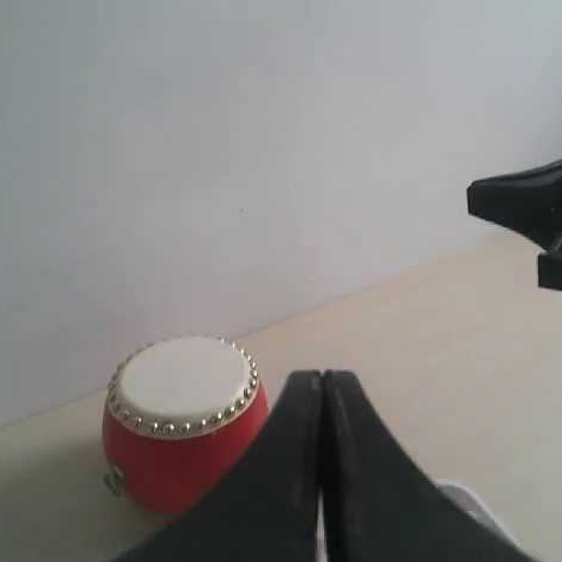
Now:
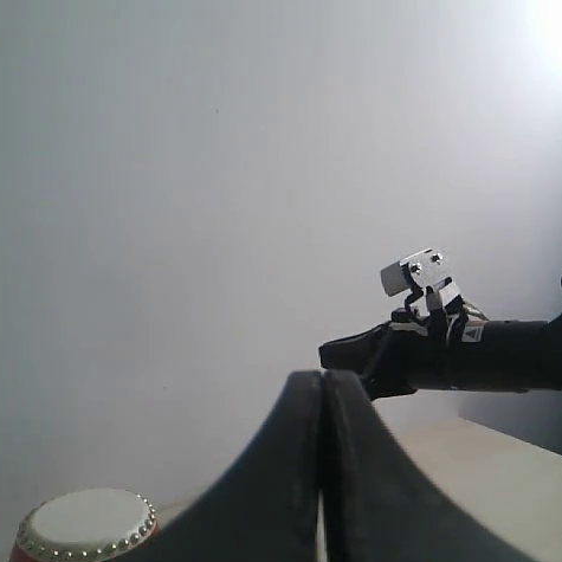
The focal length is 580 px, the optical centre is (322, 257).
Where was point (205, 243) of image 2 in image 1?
[279, 28]
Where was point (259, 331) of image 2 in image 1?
[345, 142]
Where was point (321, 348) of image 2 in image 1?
[470, 189]
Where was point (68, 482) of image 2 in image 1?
[147, 318]
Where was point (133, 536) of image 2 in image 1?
[238, 401]
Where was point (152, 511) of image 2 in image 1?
[253, 367]
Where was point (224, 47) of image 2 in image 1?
out of view
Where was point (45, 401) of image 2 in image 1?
[109, 237]
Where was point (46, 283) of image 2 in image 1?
[86, 93]
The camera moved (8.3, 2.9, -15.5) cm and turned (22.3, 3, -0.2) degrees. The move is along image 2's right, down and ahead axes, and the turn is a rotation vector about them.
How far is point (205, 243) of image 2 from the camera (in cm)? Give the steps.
In image 1: (279, 28)
Lens distortion: small
Corrected for the turn = (279, 28) rotated by (-22.3, -3, 0.2) degrees = (252, 264)
Disparity in x = 252 - 205 = 47 px
Pixels from centre = 252 - 322 = -70 px
Depth = (focal length × move right - pixels from centre × move ahead) / disparity = (580 × 8.3 - (-70) × (-15.5)) / 47 = (4814 - 1085) / 47 = 3729 / 47 = 79.3 cm
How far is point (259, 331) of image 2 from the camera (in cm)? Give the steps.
In image 1: (345, 142)
Lens distortion: small
Corrected for the turn = (345, 142) rotated by (-22.3, -3, 0.2) degrees = (314, 371)
Disparity in x = 314 - 259 = 55 px
Pixels from centre = 314 - 322 = -8 px
Depth = (focal length × move right - pixels from centre × move ahead) / disparity = (580 × 8.3 - (-8) × (-15.5)) / 55 = (4814 - 124) / 55 = 4690 / 55 = 85.3 cm
